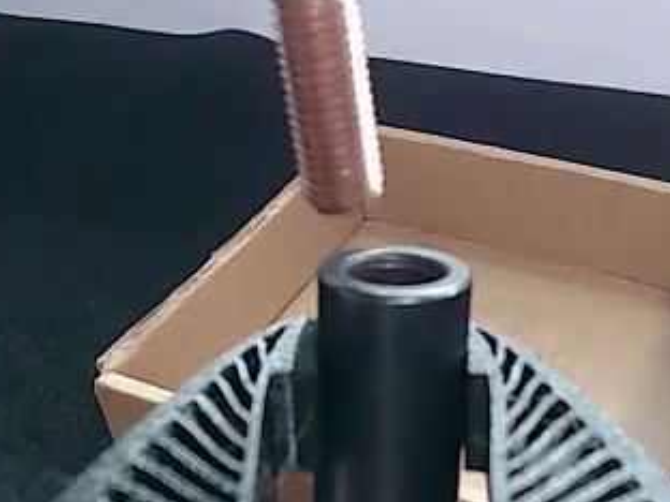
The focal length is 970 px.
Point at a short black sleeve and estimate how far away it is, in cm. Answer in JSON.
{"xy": [389, 412], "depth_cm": 11.9}
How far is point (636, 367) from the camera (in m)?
0.33
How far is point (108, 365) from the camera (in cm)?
28.3
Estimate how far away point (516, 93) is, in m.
0.53
